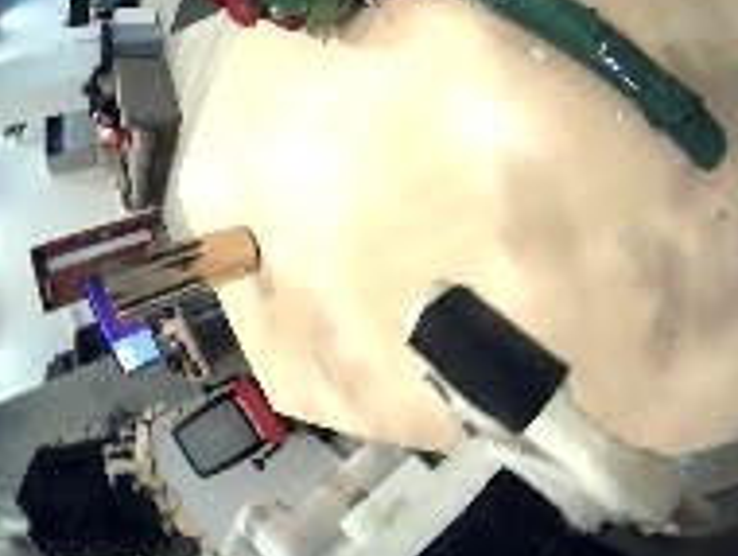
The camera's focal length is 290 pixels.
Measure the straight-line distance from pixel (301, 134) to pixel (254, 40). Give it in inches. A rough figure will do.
8 in
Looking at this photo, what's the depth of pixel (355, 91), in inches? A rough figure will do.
11 in
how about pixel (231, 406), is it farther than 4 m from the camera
No
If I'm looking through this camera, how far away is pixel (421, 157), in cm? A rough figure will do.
27 cm
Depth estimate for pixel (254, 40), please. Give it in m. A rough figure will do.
0.36 m
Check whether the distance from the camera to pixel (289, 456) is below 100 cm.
No
